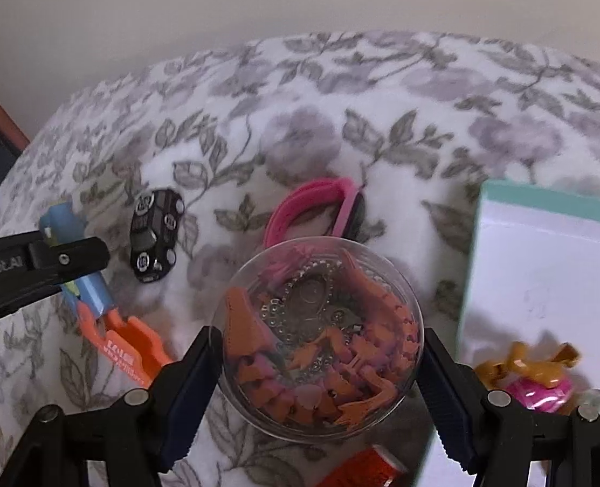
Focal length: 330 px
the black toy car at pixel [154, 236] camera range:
21.3 centimetres
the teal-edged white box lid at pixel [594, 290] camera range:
12.2 centimetres
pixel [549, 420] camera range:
6.0 centimetres
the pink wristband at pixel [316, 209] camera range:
20.5 centimetres
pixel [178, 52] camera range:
44.6 centimetres
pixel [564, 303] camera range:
12.7 centimetres
